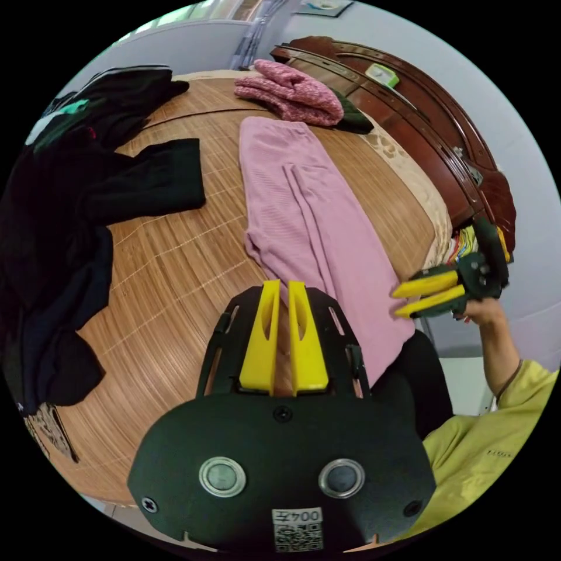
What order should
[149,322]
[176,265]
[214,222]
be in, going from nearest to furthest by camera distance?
[149,322]
[176,265]
[214,222]

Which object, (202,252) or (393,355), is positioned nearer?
(202,252)

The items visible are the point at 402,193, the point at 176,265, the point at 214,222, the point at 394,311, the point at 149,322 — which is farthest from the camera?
the point at 402,193

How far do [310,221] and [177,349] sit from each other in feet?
1.111

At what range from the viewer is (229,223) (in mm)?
295

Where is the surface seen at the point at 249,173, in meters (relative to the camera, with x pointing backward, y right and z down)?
(-0.306, -0.071, -0.245)

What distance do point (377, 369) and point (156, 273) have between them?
1.514 feet

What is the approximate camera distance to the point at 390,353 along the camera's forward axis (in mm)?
314

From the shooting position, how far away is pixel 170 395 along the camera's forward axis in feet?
0.625

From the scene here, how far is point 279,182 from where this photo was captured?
13.33 inches

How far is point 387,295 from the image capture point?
1.163 ft

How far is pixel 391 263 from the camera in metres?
0.421

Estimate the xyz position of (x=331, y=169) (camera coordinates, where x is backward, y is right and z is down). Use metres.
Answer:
(-0.406, 0.148, -0.345)

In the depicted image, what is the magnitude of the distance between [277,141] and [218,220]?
318 mm

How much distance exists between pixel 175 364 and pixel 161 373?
0.031 meters

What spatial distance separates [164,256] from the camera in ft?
0.785

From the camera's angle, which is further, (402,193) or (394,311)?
(402,193)

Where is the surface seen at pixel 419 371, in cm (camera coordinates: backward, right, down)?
(-33.8, 40.0, 24.7)

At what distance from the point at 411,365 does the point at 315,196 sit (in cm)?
52.7

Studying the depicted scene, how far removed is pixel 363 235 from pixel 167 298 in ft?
1.459

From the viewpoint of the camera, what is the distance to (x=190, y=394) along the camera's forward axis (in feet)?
0.662

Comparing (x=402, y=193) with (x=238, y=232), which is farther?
(x=402, y=193)

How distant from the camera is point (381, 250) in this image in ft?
1.267
